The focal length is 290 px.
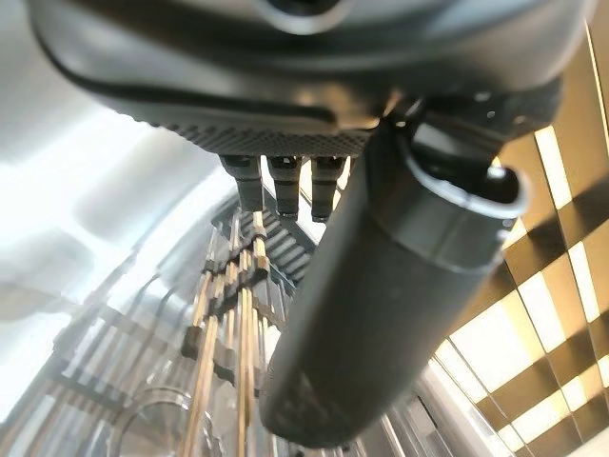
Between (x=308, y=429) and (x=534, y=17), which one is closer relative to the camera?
(x=534, y=17)

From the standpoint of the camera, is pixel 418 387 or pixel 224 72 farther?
pixel 418 387

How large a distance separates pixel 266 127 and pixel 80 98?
15.98 inches

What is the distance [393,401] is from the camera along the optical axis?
0.221ft

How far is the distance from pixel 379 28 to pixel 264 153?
0.055 meters

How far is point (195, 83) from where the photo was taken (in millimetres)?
47

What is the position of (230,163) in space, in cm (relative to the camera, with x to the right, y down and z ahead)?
(-3.7, -3.2, 12.2)

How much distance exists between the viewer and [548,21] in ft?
0.134

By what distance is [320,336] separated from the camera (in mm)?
62

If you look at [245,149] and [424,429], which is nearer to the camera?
[245,149]

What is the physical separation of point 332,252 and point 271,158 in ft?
0.269

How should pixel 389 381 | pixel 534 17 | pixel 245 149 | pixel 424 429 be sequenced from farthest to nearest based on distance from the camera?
pixel 424 429
pixel 245 149
pixel 389 381
pixel 534 17

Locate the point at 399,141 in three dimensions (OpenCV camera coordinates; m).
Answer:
(0.014, -0.017, 0.051)

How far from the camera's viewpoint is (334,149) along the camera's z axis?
8.5 centimetres

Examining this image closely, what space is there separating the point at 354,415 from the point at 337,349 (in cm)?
1.8

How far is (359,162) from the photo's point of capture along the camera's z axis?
0.061 m

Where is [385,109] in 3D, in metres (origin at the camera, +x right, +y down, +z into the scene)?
(0.012, -0.024, 0.053)

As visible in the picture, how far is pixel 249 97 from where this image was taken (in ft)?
0.164

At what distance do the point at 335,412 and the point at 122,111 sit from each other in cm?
7.8

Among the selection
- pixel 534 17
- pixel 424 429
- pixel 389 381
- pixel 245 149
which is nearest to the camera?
pixel 534 17

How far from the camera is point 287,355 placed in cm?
7.2

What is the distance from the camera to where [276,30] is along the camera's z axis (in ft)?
0.132
